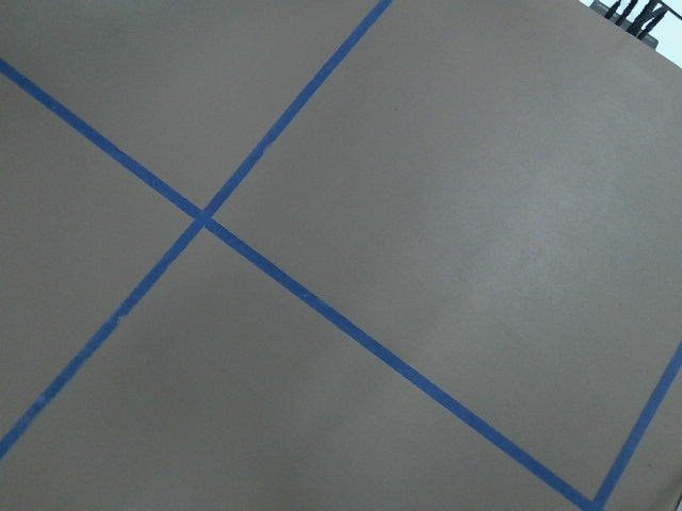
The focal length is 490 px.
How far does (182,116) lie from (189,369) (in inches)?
8.63

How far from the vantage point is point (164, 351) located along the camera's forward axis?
1.278 feet

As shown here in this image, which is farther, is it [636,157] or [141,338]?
[636,157]

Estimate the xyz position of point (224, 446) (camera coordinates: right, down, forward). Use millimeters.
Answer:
(-90, 148, 377)

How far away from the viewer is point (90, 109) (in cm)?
43.1

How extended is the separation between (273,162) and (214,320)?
145mm

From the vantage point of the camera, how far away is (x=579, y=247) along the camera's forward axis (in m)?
0.433

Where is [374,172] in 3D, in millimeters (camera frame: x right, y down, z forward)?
(29, -72, 436)

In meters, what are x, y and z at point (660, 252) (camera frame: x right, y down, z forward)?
(0.283, -0.001, 0.437)

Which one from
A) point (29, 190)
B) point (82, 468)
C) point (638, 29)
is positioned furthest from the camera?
point (638, 29)

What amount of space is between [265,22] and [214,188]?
170 mm

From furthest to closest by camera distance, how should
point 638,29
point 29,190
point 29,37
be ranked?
point 638,29 → point 29,37 → point 29,190

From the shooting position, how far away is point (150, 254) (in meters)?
0.406

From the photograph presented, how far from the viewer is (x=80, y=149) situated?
0.422 metres

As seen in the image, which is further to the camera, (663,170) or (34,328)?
(663,170)

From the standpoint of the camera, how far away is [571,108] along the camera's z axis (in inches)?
18.24

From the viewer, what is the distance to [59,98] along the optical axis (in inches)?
16.99

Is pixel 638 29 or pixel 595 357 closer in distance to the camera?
pixel 595 357

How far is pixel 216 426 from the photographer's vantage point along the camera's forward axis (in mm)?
380

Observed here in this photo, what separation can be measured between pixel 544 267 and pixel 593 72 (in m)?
0.204

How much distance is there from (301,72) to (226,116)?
0.262 feet

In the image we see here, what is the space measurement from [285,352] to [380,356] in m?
0.078

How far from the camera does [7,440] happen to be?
0.367 metres
